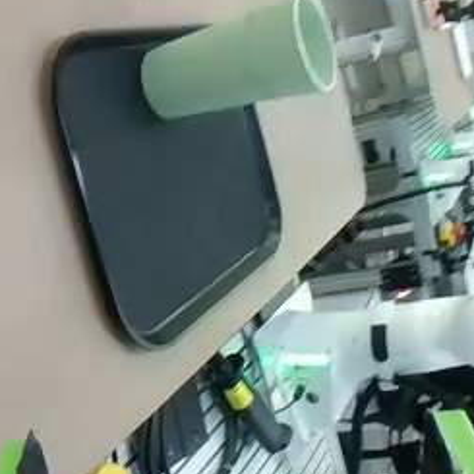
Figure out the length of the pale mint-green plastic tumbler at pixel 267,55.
Roughly 6.7 in.
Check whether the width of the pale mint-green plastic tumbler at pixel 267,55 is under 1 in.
no
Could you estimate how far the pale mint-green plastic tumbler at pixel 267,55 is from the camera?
Maybe 21.6 in.
